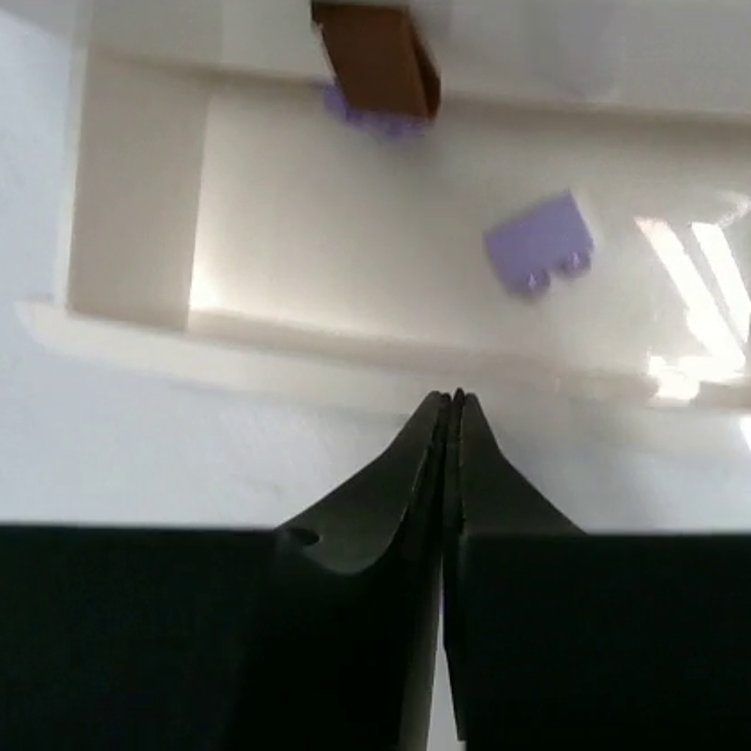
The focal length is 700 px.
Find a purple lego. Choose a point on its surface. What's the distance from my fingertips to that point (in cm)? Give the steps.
Where the fingertips would meet: at (452, 409), depth ≈ 14.9 cm
Purple lego: at (547, 239), depth ≈ 23.1 cm
Forward = object depth - fingertip depth = 23.1 - 14.9 = 8.2 cm
Right of the fingertips ≈ 2.8 cm
Down from the fingertips ≈ -4.7 cm
Total distance = √(forward² + right² + down²) = √(8.2² + 2.8² + (-4.7)²) = 9.9 cm
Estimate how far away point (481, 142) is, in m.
0.269
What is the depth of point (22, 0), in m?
0.171
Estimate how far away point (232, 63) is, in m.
0.195
